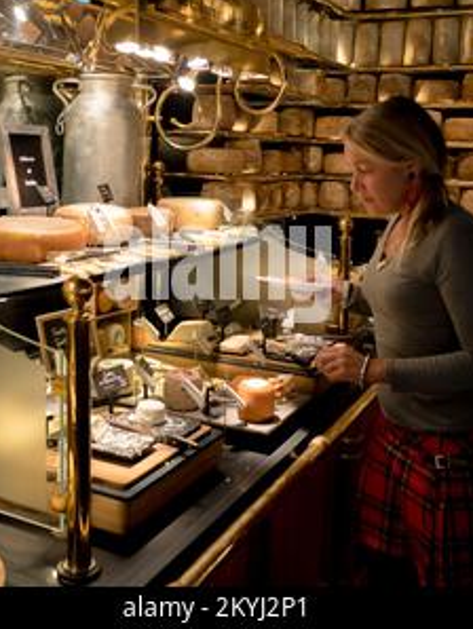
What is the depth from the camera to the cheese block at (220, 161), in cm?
373.8
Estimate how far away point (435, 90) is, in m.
4.87
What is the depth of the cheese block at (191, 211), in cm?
271.4
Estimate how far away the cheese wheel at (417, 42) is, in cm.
488.3
